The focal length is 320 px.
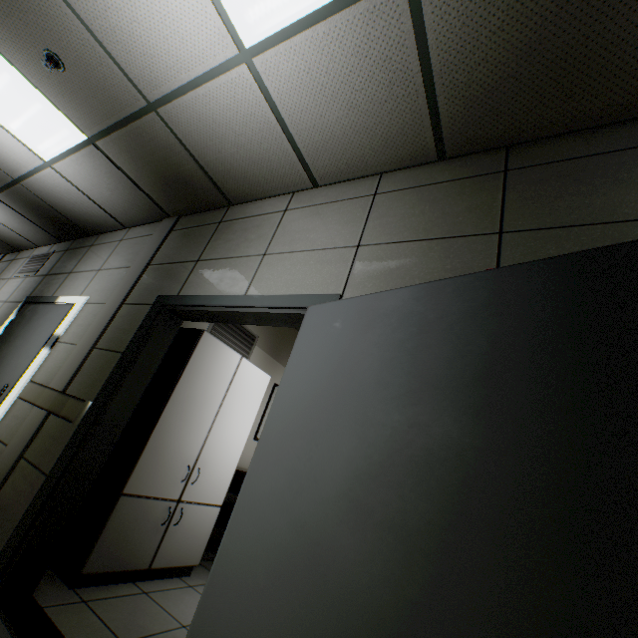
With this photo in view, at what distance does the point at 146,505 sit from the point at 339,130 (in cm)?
332

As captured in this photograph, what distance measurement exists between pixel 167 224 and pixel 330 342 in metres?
3.00

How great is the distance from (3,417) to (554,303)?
173 inches

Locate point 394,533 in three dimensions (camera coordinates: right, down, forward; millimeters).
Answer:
(217, 619, 919)

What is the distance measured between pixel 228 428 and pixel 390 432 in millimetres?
2762

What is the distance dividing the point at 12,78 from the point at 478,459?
4.20 metres

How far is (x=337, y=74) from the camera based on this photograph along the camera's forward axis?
1886mm

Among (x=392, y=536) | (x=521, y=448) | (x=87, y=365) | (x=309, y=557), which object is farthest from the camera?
(x=87, y=365)

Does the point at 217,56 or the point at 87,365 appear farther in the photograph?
the point at 87,365

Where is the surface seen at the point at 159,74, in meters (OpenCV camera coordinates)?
(-1.11, -1.71, 2.22)

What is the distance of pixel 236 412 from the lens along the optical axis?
3533mm

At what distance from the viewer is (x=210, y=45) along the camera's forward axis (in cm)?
196

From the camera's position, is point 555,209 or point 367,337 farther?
point 555,209

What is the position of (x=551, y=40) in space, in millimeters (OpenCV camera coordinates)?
(1087, -1302, 1490)

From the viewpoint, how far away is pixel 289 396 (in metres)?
1.55

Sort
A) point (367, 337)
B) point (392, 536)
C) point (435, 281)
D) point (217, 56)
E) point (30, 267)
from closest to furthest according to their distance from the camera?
point (392, 536)
point (435, 281)
point (367, 337)
point (217, 56)
point (30, 267)

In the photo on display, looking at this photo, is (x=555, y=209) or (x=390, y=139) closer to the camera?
(x=555, y=209)

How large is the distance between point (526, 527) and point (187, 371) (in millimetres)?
2826

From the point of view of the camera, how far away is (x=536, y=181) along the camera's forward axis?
5.69 ft

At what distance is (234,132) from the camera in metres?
2.45

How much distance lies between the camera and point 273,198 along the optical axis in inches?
115

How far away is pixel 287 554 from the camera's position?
111 centimetres

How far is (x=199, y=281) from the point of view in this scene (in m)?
2.75
